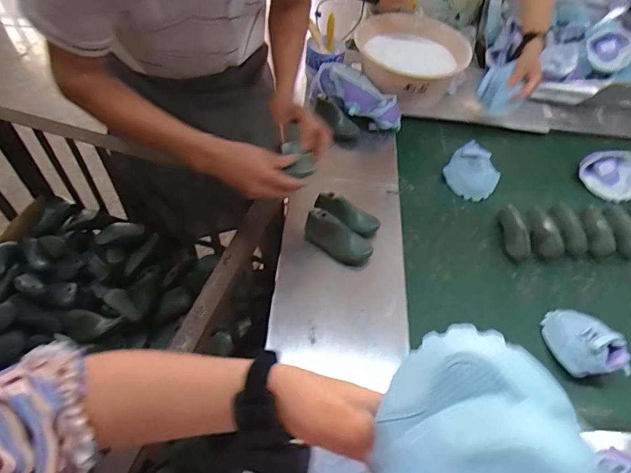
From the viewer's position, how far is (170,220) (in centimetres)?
113.5

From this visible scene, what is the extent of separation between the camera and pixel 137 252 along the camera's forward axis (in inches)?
45.17

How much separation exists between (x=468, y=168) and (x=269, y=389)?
82.7 cm

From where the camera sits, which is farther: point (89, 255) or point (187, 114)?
point (89, 255)

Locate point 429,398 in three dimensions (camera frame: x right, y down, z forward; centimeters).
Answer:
(7.6, 10.6, 27.2)

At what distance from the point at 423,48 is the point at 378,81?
0.167 m

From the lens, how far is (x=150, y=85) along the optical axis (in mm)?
805

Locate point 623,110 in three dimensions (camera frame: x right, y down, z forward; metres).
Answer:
(0.895, -0.366, 1.171)

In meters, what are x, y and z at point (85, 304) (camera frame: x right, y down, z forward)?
(-0.594, 0.177, 1.121)

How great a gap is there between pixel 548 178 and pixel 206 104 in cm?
86.3

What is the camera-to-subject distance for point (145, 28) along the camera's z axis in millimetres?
621

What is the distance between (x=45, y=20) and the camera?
0.634 metres

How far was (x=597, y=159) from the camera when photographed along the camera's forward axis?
1.016 metres

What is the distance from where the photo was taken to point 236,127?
98.5cm

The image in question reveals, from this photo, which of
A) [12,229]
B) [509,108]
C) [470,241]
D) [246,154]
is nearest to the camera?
[246,154]

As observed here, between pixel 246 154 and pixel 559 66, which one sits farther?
pixel 559 66

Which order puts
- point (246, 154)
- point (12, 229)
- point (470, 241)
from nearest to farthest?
point (246, 154), point (470, 241), point (12, 229)

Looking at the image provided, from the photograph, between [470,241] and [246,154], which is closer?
[246,154]

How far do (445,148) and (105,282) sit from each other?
97.8 cm

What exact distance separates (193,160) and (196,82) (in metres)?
0.262

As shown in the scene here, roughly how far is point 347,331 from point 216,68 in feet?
1.793

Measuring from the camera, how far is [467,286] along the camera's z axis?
0.832 m

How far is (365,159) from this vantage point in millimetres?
1007
